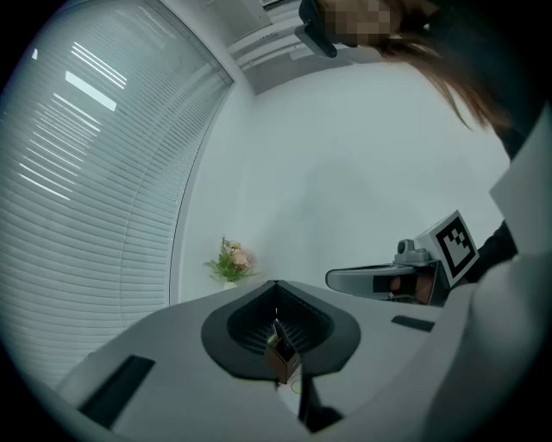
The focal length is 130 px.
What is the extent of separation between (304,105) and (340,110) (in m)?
0.26

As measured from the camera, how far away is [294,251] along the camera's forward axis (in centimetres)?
50.3

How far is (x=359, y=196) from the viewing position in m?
0.45

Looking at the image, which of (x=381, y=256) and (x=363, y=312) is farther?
(x=381, y=256)

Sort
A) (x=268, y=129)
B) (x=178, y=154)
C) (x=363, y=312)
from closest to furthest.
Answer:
(x=363, y=312) < (x=178, y=154) < (x=268, y=129)

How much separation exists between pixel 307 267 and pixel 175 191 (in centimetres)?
57.0

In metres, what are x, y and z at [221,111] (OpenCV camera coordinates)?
(-0.327, -0.646, 0.616)

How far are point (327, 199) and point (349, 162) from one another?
0.21m

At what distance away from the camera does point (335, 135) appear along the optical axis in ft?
1.85

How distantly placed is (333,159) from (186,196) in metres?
0.64

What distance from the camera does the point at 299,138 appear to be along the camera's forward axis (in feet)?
2.13

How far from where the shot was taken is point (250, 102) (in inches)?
37.59

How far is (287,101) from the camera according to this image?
2.665 feet

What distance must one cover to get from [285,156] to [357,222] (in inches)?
18.99

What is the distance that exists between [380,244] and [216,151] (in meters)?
0.82

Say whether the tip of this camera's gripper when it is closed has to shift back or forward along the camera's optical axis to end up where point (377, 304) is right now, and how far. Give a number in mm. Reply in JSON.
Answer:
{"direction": "back", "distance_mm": 56}

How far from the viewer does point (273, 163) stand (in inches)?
26.46

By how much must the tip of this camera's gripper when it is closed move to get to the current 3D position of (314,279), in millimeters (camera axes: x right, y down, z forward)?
(134, 168, 333)

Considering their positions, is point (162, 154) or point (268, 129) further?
point (268, 129)

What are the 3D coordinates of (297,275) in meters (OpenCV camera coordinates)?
(0.082, 0.217, 0.472)

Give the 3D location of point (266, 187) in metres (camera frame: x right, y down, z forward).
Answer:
(-0.049, -0.159, 0.646)

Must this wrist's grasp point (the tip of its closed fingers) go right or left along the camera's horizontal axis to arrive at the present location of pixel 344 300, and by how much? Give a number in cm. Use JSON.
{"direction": "right", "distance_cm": 3.3}

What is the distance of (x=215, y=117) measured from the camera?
0.58 m

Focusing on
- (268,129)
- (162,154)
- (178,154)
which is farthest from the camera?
(268,129)

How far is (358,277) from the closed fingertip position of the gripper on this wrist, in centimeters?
8.6

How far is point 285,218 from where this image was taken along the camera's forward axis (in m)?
0.56

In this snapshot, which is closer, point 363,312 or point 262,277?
point 363,312
